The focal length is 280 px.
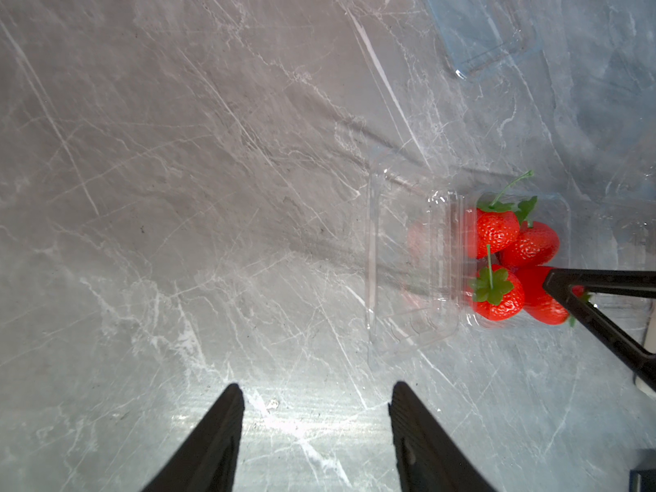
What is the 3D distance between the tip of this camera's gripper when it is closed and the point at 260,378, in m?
0.108

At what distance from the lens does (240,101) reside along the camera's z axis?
0.187 m

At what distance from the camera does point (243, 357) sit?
0.185m

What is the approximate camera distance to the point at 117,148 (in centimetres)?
16.5

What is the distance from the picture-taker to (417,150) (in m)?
0.228

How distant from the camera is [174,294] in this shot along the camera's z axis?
0.173 m

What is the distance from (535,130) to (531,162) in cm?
3.0

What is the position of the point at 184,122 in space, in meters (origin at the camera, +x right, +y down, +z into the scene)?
(-0.094, -0.076, 0.176)

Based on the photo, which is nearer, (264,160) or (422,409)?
(422,409)

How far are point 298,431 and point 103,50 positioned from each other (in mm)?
264

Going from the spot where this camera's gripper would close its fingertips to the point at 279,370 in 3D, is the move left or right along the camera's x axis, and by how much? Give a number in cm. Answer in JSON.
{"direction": "left", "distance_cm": 3.1}

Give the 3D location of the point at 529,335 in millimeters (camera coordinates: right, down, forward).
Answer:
(186, 78, 261)

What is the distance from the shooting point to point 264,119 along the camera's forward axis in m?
0.191

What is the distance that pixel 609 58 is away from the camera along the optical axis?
0.302m

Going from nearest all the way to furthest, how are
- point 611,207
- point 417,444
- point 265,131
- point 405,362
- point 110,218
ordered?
point 417,444
point 110,218
point 265,131
point 405,362
point 611,207

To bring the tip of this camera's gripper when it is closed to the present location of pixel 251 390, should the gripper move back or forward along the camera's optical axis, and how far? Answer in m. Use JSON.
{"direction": "forward", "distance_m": 0.090}

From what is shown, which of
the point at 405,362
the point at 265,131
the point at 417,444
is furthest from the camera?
the point at 405,362

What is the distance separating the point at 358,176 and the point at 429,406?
182mm

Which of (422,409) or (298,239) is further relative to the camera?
(298,239)

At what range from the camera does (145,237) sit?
16.9 cm

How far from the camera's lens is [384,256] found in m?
0.218

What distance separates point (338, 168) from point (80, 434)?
224 mm

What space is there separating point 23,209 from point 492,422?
0.368m

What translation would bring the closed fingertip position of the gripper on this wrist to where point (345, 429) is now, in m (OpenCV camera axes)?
(0.015, 0.077, 0.110)

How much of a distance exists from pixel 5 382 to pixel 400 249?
0.256 meters

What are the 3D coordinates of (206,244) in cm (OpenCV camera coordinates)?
(-8.1, -0.1, 17.9)

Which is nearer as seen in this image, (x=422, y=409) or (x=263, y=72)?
(x=422, y=409)
